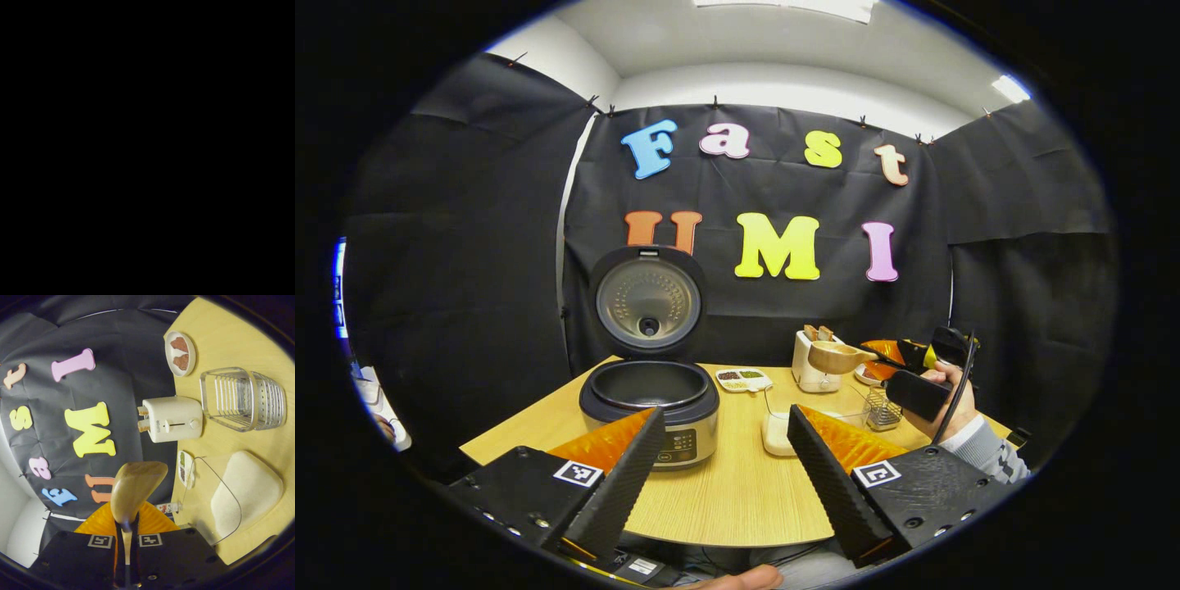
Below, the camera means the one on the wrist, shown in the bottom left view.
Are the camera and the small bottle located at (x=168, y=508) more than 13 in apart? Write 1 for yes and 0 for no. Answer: 1
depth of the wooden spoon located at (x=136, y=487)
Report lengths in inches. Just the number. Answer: 3.3
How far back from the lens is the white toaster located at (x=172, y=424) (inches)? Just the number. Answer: 14.0
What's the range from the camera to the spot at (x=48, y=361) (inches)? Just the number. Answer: 19.5
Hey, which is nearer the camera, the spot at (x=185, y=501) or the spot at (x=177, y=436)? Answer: spot at (x=177, y=436)
